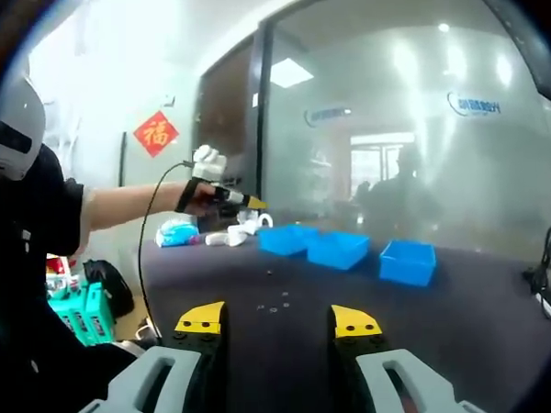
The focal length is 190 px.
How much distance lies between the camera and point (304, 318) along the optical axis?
0.227 meters

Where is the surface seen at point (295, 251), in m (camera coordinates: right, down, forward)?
(0.054, 0.122, 0.522)

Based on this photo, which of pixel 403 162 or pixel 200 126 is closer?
pixel 403 162

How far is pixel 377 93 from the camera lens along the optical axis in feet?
1.967

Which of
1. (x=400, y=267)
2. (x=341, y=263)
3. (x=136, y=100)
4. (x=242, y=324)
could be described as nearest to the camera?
(x=242, y=324)

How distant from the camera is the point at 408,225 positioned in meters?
0.572

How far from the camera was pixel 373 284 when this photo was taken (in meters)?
0.310

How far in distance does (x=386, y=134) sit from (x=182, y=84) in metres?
1.891

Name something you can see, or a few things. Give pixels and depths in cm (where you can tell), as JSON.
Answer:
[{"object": "red diamond-shaped paper charm", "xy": [156, 133], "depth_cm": 144.8}, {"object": "dark cloth-covered table", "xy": [457, 329]}]

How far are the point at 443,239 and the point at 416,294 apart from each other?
407mm

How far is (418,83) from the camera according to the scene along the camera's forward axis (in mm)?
475

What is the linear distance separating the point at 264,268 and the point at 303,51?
3.542 feet

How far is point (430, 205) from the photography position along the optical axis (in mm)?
513

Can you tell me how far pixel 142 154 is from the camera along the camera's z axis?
54.85 inches

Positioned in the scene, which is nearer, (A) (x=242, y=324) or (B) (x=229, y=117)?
(A) (x=242, y=324)

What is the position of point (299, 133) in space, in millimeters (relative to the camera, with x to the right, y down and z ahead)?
(113, -348, 877)

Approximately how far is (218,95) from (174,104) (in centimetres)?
46.0

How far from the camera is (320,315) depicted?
23.4 centimetres
